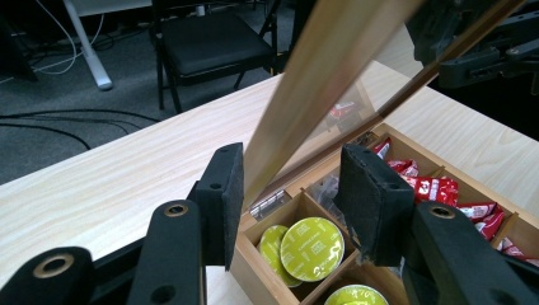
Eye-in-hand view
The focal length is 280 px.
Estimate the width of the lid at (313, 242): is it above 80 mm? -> No
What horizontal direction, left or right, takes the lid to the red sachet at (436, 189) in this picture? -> right
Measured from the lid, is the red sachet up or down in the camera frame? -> up
